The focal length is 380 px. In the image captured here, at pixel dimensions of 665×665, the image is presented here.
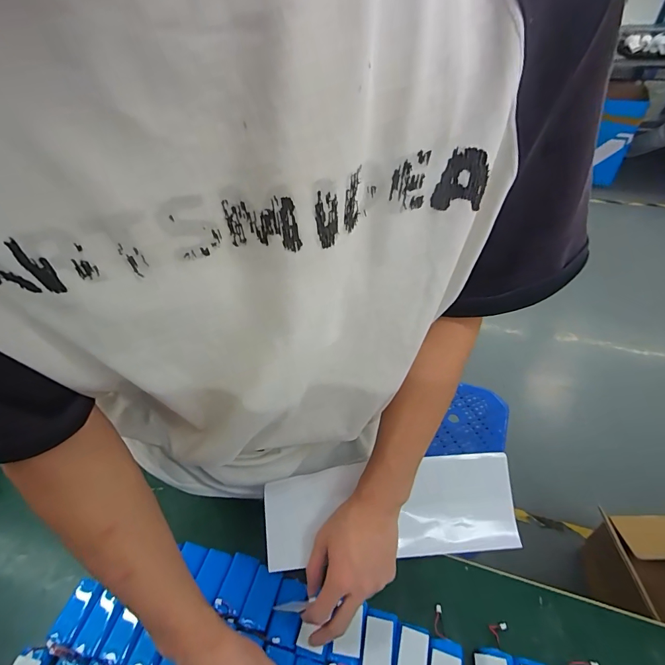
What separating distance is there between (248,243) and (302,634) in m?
0.448

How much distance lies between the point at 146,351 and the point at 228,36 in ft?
0.602

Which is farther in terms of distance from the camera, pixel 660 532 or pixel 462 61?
pixel 660 532

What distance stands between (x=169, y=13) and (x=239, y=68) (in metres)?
0.028

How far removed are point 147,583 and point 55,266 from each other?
0.906 feet

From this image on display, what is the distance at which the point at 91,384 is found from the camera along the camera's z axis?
0.939ft

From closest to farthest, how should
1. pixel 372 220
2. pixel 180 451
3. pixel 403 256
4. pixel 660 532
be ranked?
pixel 372 220 < pixel 403 256 < pixel 180 451 < pixel 660 532

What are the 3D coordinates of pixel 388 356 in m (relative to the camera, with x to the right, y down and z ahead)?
(0.047, 0.022, 0.325)

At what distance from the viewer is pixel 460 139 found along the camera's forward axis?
21.9 centimetres

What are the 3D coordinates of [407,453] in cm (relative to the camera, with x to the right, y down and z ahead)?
(7.7, 12.6, 39.2)

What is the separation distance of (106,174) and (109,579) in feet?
1.048

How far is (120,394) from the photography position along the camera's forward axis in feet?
1.363

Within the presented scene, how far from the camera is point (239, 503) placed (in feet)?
1.806

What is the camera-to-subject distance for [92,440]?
321mm

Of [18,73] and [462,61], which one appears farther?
[462,61]

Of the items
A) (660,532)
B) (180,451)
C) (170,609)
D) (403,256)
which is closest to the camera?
(403,256)

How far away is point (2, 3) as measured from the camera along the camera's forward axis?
12.7cm

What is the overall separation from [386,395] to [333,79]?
0.254m

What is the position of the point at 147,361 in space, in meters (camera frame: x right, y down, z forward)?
(-0.128, 0.021, 0.258)

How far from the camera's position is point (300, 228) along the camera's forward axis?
0.196 meters

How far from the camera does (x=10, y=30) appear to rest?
13.1 centimetres

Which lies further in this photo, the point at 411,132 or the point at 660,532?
the point at 660,532

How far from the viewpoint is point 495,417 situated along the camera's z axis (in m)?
0.979
